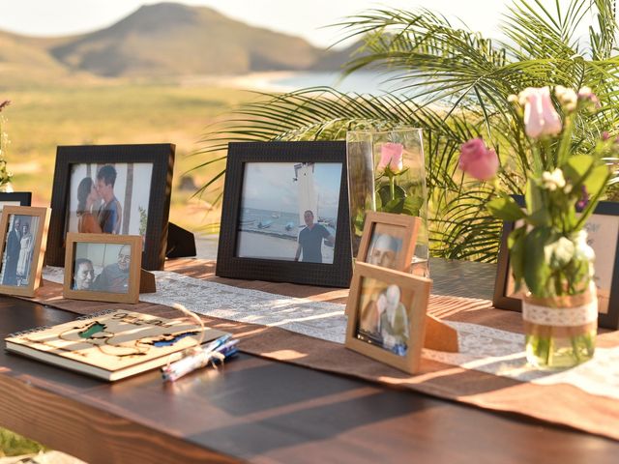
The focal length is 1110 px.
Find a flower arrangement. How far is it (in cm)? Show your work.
Pixel: (552, 221)
Edges: (545, 88), (560, 364)
Size in pixels = sqrt((560 - 545)^2 + (364 - 88)^2) = 276 px
Physical size: about 43.8 cm
Depth = focal length * physical size / size in pixels = 1110 * 43.8 / 276 = 176.2 cm
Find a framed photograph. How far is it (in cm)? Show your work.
Pixel: (285, 213)
Edges: (280, 143), (291, 280)
Size in pixels = sqrt((291 - 280)^2 + (280 - 143)^2) = 137 px
Physical size: about 30.6 cm
Depth = focal length * physical size / size in pixels = 1110 * 30.6 / 137 = 247.9 cm
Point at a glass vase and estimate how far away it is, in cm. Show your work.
Pixel: (387, 182)
Edges: (373, 131), (414, 273)
Size in pixels = sqrt((414 - 373)^2 + (273 - 131)^2) = 148 px
Physical size: about 27.7 cm
Depth = focal length * physical size / size in pixels = 1110 * 27.7 / 148 = 207.8 cm
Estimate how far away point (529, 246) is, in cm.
174.8
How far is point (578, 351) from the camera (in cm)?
178.7
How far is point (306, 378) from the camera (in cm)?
176.7
